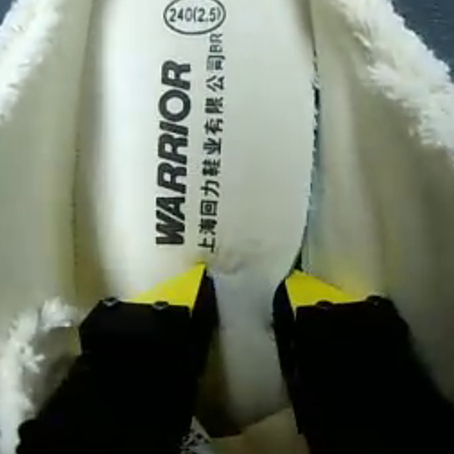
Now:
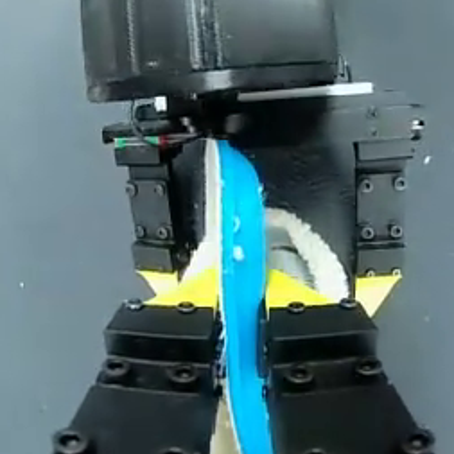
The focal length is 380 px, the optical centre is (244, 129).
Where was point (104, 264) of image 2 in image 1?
[3, 16]
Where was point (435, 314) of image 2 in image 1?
out of view
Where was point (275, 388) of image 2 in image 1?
on the gripper
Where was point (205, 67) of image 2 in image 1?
moved
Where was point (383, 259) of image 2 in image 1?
out of view
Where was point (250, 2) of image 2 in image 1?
out of view
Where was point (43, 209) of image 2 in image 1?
out of view
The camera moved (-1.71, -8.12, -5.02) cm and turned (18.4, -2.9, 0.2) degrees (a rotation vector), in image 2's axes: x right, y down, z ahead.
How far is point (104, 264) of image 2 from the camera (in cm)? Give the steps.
Same point in image 1: (3, 16)
Lens distortion: too large to triangulate
Depth ≈ 20.1 cm
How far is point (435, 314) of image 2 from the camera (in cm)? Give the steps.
Same point in image 1: out of view, so can't triangulate
Depth ≈ 15.8 cm
